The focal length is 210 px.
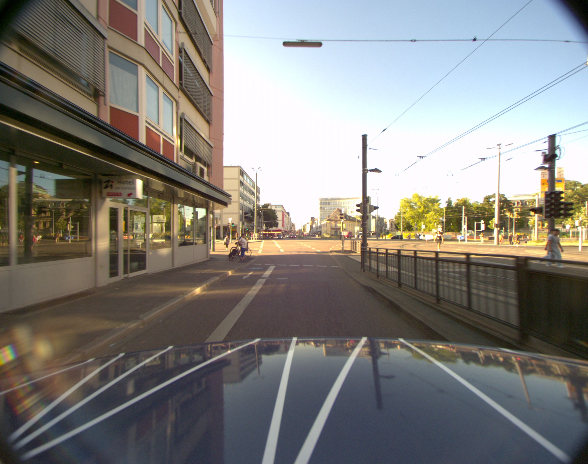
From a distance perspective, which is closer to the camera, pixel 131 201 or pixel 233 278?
pixel 131 201

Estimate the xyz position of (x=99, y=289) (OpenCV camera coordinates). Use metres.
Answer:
(-5.13, 1.44, 5.40)

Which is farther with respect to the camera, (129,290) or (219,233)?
(219,233)

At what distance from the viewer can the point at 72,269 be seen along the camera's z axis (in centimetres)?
483

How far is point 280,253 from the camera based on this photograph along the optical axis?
57.4 ft

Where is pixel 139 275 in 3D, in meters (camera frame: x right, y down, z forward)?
(-5.75, 1.52, 7.63)

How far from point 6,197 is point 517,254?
1229 inches

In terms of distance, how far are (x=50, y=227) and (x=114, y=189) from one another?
159cm

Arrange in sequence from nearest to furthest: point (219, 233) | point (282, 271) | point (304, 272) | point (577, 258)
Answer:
1. point (304, 272)
2. point (282, 271)
3. point (577, 258)
4. point (219, 233)

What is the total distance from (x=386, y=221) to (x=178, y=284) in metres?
63.7

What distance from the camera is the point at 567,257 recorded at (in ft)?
54.7

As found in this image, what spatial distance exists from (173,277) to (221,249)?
1522 centimetres

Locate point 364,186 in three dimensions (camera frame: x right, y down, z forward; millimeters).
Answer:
(3466, -2412, 10360)

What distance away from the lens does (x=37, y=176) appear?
5.15 m

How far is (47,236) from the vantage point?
4852mm

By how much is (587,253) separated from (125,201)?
3310 cm

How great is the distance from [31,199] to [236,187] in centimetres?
4749

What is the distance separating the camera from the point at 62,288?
4.64 meters

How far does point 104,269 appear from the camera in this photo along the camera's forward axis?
5639 mm

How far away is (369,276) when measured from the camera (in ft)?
23.3

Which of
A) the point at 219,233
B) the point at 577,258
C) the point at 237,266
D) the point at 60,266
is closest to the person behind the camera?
the point at 60,266

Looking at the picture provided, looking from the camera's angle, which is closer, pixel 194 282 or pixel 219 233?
pixel 194 282

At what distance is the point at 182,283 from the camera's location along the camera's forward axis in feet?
21.5
